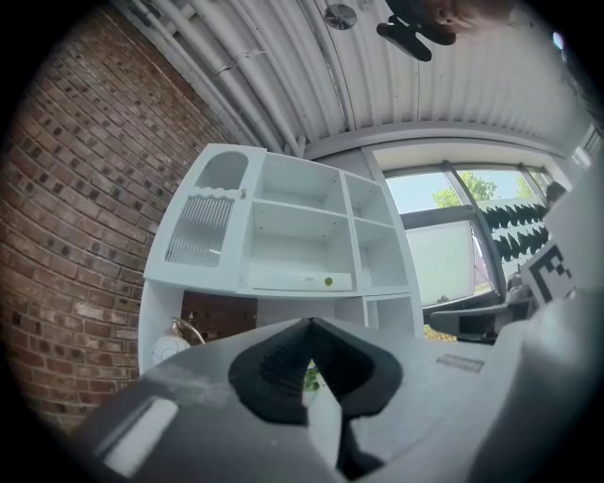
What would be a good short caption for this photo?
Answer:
Gripper facing a white cabinet indoors
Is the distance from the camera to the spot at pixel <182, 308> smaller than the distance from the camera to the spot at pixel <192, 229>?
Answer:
nope
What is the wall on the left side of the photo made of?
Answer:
The wall on the left is made of reddish-brown brick.
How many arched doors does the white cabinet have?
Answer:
The white cabinet has one arched door.
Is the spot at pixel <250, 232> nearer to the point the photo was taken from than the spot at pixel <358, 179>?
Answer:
yep
